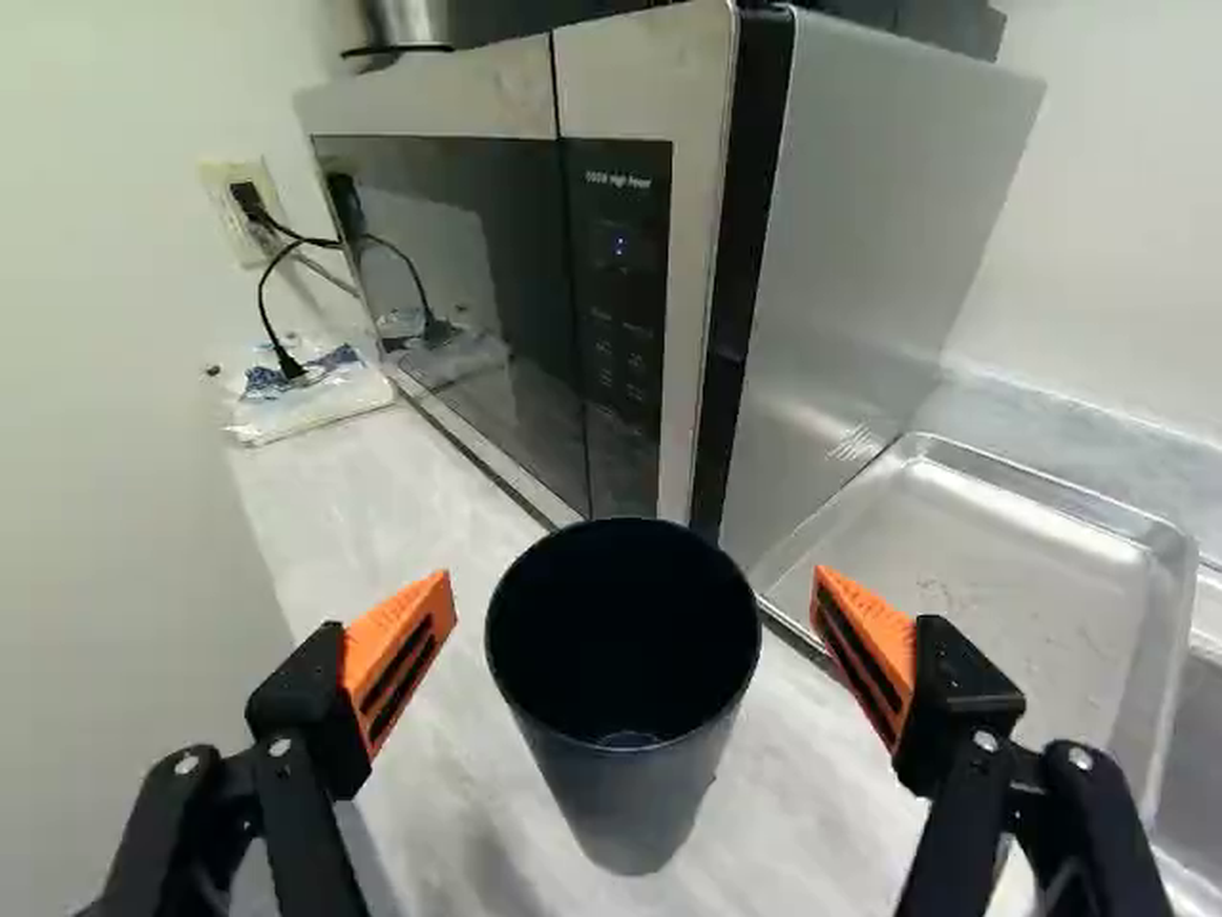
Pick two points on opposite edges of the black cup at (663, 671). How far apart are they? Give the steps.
Real size ≈ 7.8 cm
Endpoints: (528, 741), (759, 623)
Size in pixels = √((759 − 528)² + (741 − 623)²) = 259 px
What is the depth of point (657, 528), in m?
0.177
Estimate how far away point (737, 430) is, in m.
0.223
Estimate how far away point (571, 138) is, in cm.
18.1
